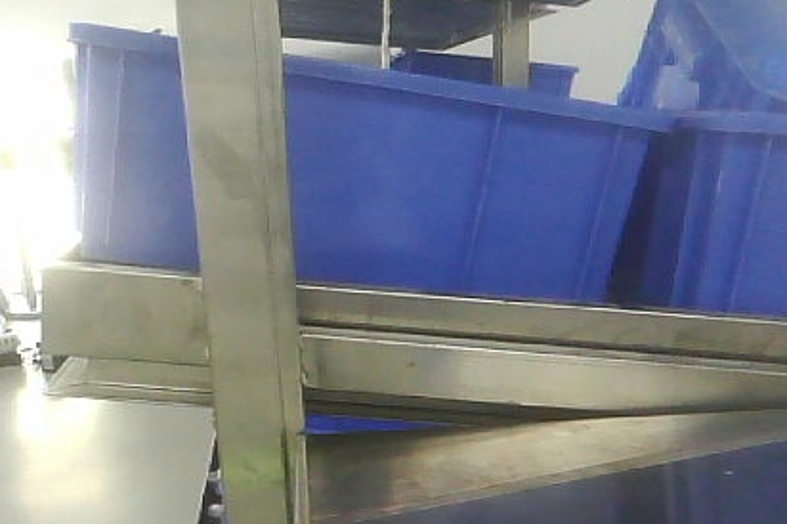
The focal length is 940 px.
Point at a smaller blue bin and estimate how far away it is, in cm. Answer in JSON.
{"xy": [770, 220], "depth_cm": 70.7}
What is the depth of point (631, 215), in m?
0.792
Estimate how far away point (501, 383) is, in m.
0.667
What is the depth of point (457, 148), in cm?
73.0
